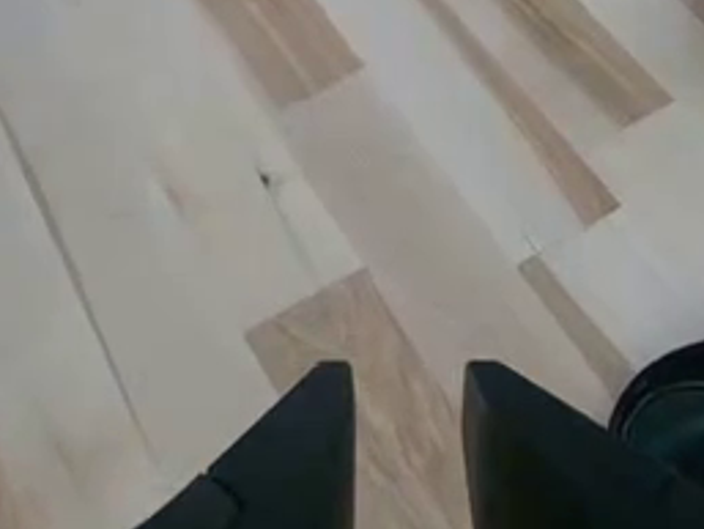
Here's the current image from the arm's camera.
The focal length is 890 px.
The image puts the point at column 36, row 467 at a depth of 11.0 inches.
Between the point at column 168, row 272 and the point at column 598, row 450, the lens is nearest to the point at column 598, row 450.
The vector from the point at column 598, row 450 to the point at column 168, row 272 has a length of 9.6 inches.
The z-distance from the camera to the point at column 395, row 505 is 10.5 inches.
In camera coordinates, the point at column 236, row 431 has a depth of 11.1 inches.
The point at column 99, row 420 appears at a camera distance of 11.3 inches.
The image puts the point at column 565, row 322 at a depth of 11.4 inches.
